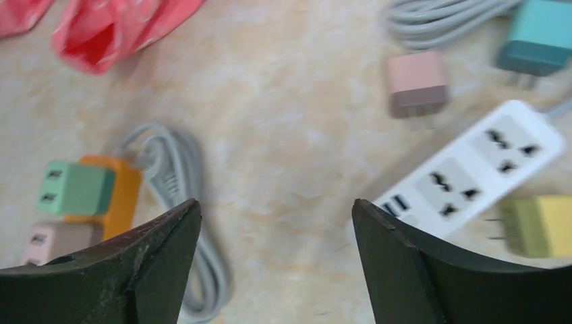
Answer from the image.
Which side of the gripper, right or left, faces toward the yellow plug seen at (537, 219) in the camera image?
right

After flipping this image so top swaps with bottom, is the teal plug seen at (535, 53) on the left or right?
right

